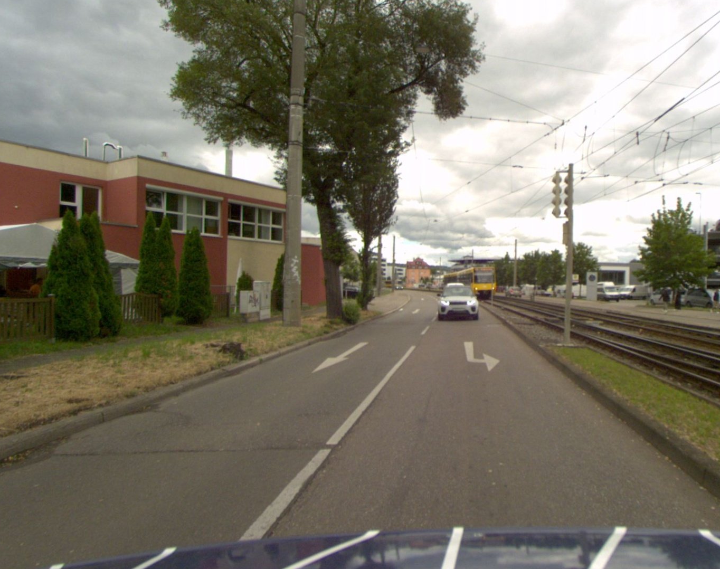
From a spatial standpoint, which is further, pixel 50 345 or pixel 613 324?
pixel 613 324

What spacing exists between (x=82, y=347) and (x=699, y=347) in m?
15.9

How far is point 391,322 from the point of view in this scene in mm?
22475

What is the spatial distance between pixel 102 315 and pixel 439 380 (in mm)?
9123

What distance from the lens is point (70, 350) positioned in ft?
40.4

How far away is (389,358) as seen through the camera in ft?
38.8

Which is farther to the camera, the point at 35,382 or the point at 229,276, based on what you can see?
the point at 229,276

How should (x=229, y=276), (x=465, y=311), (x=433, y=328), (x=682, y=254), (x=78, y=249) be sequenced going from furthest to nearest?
1. (x=682, y=254)
2. (x=229, y=276)
3. (x=465, y=311)
4. (x=433, y=328)
5. (x=78, y=249)

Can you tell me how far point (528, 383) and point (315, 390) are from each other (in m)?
3.64

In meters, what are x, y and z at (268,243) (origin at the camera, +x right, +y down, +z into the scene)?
(-4.79, -2.34, 28.89)

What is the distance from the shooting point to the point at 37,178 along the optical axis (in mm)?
23303

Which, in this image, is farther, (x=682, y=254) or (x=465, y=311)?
(x=682, y=254)

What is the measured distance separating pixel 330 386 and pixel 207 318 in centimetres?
1027

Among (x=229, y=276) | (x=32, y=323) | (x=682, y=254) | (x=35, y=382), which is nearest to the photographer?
(x=35, y=382)

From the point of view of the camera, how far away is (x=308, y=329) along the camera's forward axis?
671 inches

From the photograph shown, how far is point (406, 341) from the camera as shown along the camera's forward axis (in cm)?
1504

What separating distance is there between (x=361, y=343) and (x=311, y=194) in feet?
23.1

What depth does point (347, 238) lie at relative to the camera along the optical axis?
1947cm

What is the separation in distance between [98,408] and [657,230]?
4371cm

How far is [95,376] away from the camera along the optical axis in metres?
8.76

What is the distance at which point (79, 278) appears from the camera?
1289 centimetres

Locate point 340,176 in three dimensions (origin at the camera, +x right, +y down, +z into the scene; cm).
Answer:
(-54, -406, 1858)

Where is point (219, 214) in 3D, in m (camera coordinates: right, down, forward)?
(-6.82, -3.59, 26.74)
